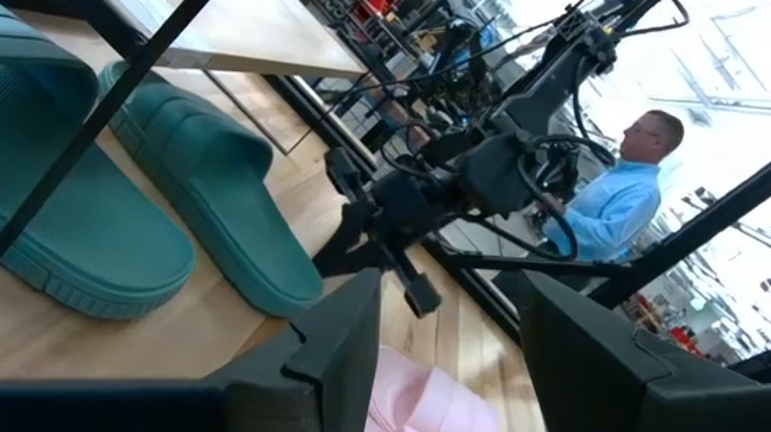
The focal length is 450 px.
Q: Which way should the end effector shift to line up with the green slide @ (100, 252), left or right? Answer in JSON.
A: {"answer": "left"}
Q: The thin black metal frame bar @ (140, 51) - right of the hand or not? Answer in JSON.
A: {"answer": false}
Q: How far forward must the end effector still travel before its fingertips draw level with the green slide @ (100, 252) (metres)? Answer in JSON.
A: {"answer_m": 0.109}
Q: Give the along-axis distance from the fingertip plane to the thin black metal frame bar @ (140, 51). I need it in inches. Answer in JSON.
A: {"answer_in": 3.1}
